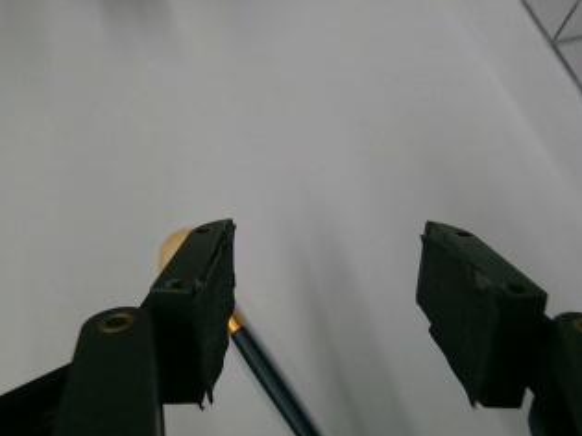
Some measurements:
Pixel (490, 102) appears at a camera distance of 0.208 m.
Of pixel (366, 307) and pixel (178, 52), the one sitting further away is pixel (178, 52).
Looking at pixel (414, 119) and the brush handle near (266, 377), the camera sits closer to the brush handle near (266, 377).
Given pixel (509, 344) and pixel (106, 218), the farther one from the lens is pixel (106, 218).
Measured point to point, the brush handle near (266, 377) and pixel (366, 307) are 0.050 m apart.
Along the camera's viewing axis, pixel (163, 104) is 0.226 m out.
